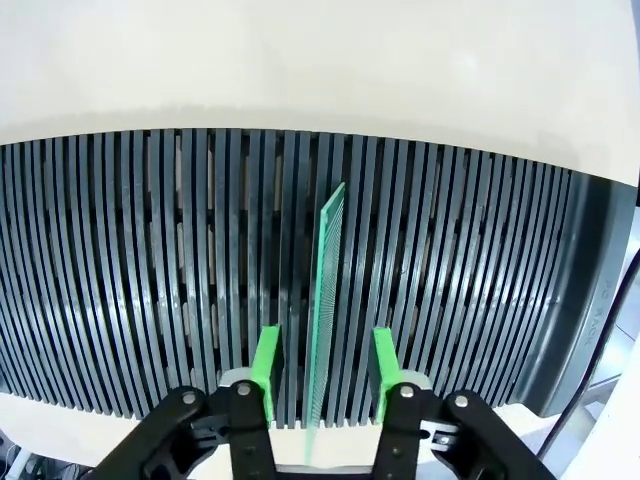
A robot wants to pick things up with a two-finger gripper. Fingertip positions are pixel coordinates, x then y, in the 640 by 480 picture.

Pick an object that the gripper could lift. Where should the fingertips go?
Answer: [[290, 264], [354, 268]]

